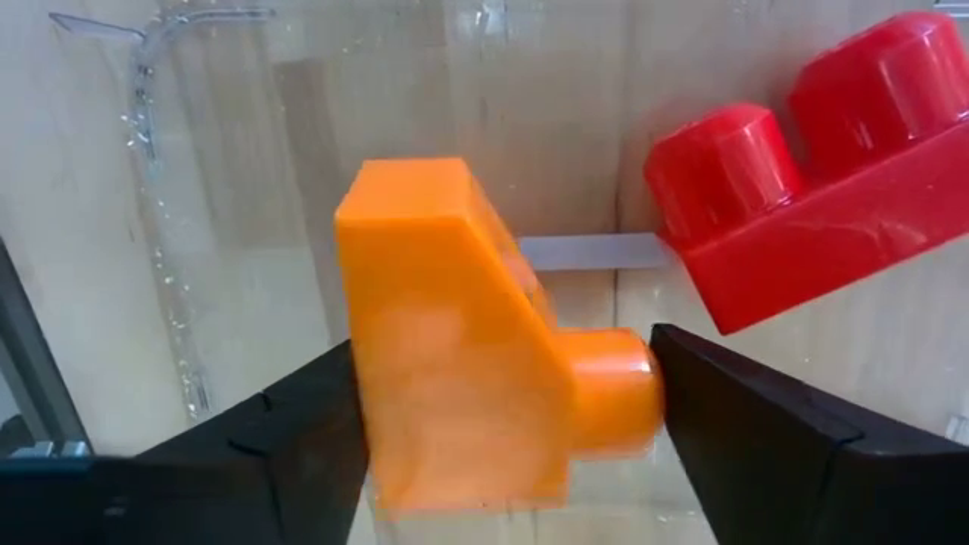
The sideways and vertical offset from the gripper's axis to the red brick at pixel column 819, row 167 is 5.6 centimetres to the right and 4.1 centimetres up.
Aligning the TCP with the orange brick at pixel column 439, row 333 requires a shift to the left.
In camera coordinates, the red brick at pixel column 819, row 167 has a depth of 9.7 centimetres.
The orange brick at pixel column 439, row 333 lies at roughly 7.8 centimetres from the camera.
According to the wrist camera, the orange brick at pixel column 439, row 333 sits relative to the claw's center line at 1.9 centimetres up.
